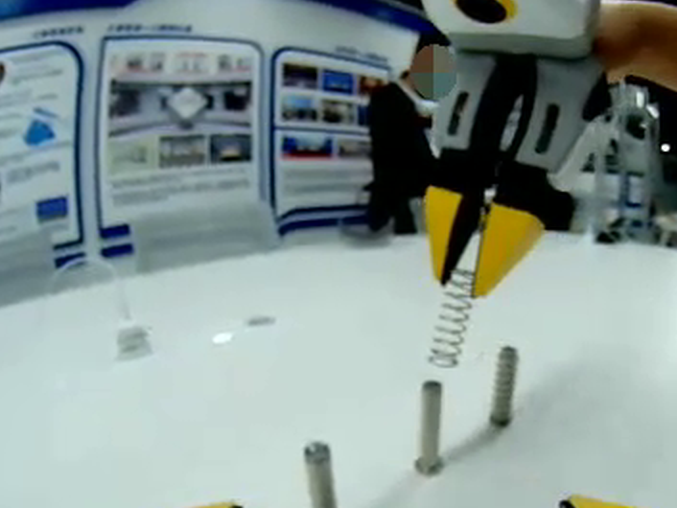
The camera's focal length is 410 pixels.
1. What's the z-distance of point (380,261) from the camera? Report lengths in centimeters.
93.3 centimeters
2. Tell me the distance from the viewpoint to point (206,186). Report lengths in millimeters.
2133 millimeters
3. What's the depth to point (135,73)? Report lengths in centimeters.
180.4 centimeters
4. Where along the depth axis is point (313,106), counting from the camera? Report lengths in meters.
2.448 meters
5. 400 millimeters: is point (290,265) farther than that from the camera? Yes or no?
yes
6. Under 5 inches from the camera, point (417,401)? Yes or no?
no
